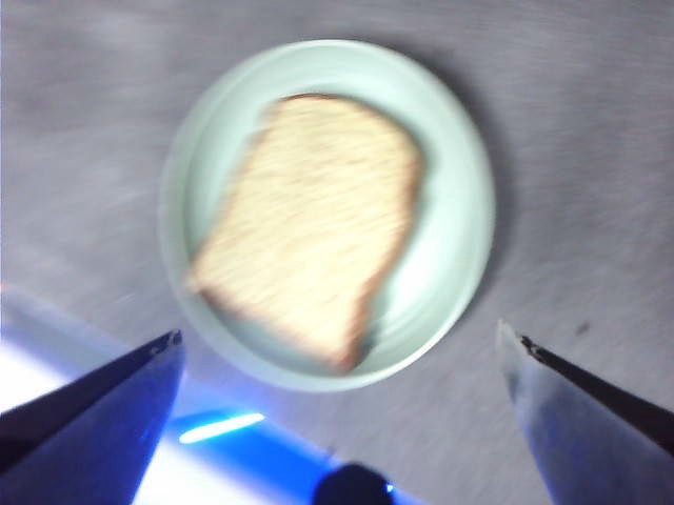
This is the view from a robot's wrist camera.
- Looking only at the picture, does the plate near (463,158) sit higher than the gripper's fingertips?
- yes
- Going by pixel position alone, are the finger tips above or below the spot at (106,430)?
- above
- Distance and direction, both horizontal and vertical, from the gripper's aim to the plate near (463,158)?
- right 2.4 inches; up 1.1 inches
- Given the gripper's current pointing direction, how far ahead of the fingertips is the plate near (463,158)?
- 5.0 inches
